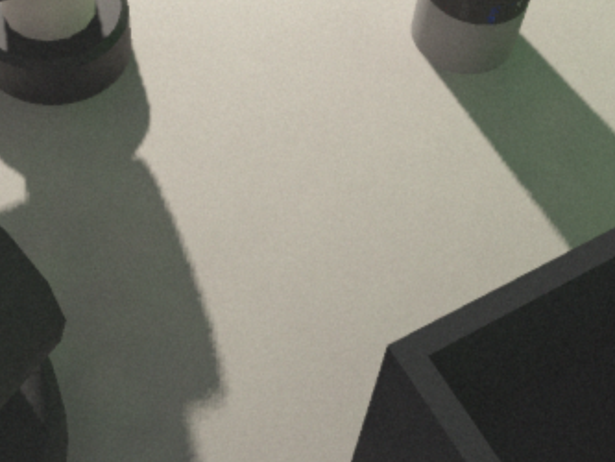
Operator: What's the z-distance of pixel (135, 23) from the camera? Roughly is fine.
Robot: 0.62 m
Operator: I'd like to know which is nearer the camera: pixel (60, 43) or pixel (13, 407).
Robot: Pixel (13, 407)
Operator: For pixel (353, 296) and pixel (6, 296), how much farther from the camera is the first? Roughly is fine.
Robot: 0.15 m
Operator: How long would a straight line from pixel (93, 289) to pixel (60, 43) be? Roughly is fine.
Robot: 0.13 m
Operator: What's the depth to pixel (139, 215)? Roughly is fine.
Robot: 0.55 m
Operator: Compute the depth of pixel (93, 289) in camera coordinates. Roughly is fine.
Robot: 0.53 m
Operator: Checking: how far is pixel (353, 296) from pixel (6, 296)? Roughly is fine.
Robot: 0.20 m
